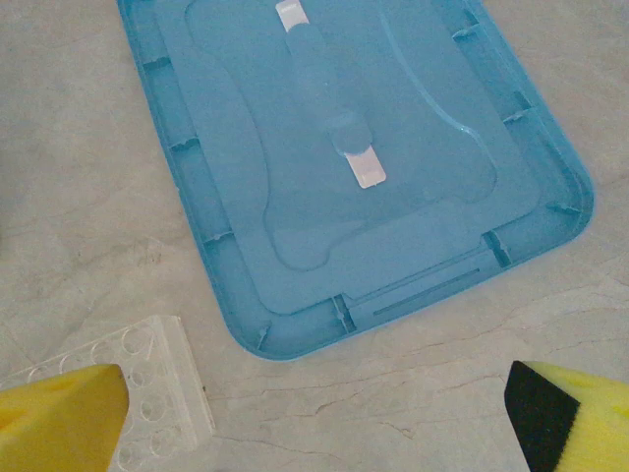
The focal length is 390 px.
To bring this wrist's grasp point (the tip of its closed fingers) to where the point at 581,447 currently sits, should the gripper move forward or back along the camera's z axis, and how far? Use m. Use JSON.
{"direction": "back", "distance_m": 0.024}

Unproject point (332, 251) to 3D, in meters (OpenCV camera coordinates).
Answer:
(0.015, 0.009, 0.249)

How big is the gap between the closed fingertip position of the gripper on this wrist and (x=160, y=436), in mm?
155

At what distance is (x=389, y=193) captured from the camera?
0.839 ft

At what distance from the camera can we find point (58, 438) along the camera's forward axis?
2.77 inches

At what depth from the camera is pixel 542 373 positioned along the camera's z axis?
0.080m

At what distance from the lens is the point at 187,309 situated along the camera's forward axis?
0.252 meters

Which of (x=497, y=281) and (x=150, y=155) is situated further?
(x=150, y=155)

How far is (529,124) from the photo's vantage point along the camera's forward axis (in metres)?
0.259

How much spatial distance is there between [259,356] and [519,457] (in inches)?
6.31

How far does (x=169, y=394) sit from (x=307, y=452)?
0.088 m

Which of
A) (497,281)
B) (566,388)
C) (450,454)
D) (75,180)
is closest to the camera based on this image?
(566,388)

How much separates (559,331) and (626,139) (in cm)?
14.2

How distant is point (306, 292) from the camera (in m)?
0.244

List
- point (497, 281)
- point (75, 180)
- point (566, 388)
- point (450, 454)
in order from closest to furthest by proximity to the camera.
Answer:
1. point (566, 388)
2. point (450, 454)
3. point (497, 281)
4. point (75, 180)

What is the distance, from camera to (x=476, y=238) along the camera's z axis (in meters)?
0.245

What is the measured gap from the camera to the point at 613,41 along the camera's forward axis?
279 millimetres

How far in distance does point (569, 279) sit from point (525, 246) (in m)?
0.035

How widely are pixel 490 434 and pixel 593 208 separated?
14.9 cm

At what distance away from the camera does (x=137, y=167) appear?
10.97 inches

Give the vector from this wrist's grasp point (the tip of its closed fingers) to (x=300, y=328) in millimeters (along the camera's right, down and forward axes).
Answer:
(-7, 22, 149)

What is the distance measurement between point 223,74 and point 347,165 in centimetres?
11.8

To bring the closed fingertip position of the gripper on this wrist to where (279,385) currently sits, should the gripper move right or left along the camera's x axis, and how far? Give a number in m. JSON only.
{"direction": "left", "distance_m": 0.020}

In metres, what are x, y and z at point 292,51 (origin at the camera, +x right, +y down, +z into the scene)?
(-0.013, -0.139, 0.287)

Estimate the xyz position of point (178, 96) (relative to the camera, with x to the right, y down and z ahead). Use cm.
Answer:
(-9.8, -10.4, 28.5)

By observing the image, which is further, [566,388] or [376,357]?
[376,357]
